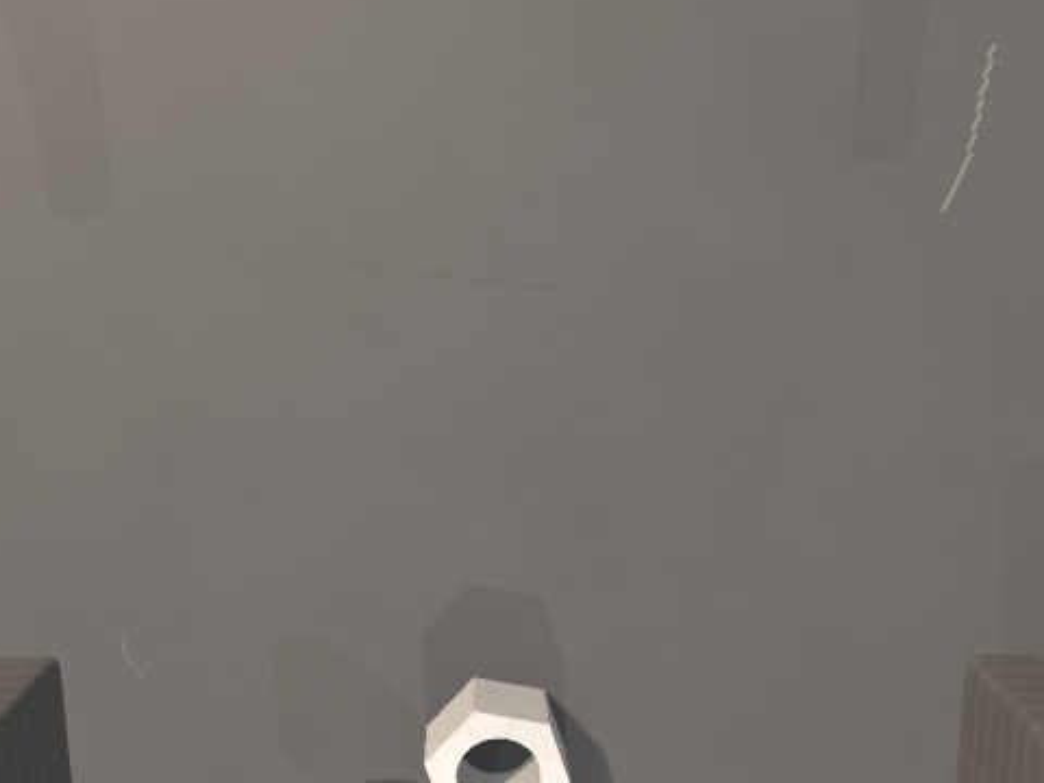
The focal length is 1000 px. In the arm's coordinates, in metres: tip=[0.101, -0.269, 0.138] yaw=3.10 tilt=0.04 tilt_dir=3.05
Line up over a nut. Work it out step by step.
Nut: at (492, 718)
Going straight down, the gripper lands at: (497, 578)
Offset right in the picture ~ 0.000 m
Offset up in the picture ~ -0.017 m
Picture right, in the arm's axes = (cos(yaw), sin(yaw)) = (cos(3.10), sin(3.10)) = (-0.999, 0.042)
Picture up, in the arm's axes = (-sin(yaw), cos(yaw)) = (-0.042, -0.999)
Move = offset right * picture right + offset up * picture up = 0.000 * (-0.999, 0.042) + (-0.017) * (-0.042, -0.999) = (0.001, 0.017) m
Target = tip + move = (0.101, -0.269) + (0.001, 0.017) = (0.102, -0.252) m
Distance to move = sqrt(0.001**2 + 0.017**2) = 0.017 m
Lined up before moving (within 0.02 m)? 0.017 < 0.02, so yes
